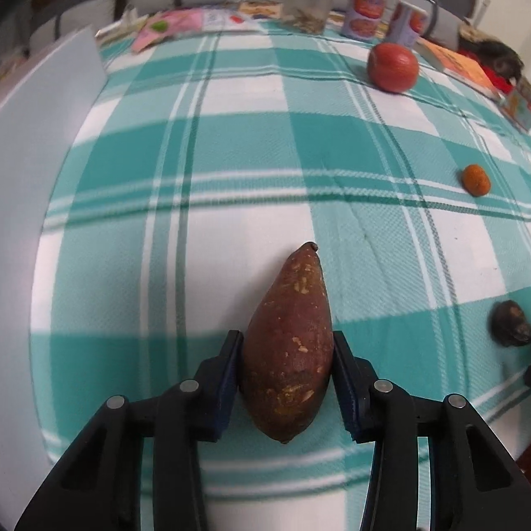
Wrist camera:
If the only one of the sweet potato and the orange located at (476,181) left unmoved is the one nearest the lens, is the orange located at (476,181) left unmoved?
no
Starting your eye at the sweet potato in the image and moving it to the orange located at (476,181), does your gaze move left or right?
right
To shift the view from the orange located at (476,181) toward the sweet potato, should the camera pan right or left?
left
If rows were numbered upward starting from the bottom edge, which of the sweet potato or the orange located at (476,181) would be in a lower-numbered row?
the sweet potato
Would it be a mistake to say the sweet potato is farther from the camera than the orange located at (476,181)?
yes
